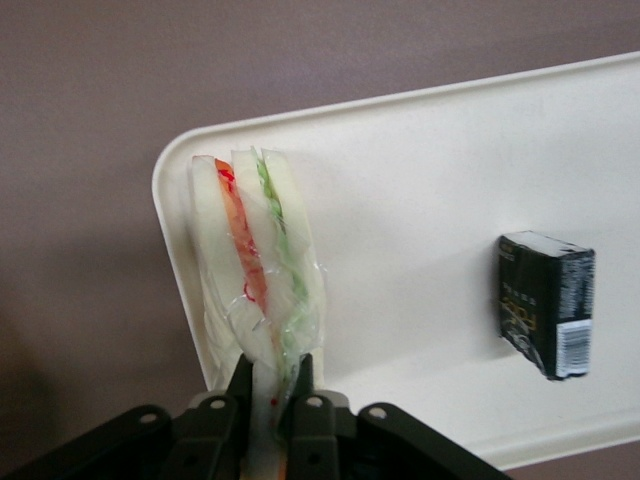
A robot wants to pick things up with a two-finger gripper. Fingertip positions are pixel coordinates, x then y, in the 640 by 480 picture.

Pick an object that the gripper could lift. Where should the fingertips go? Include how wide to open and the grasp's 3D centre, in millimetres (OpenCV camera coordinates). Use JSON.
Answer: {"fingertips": [[530, 363], [533, 229]], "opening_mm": 89, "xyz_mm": [129, 34, 238]}

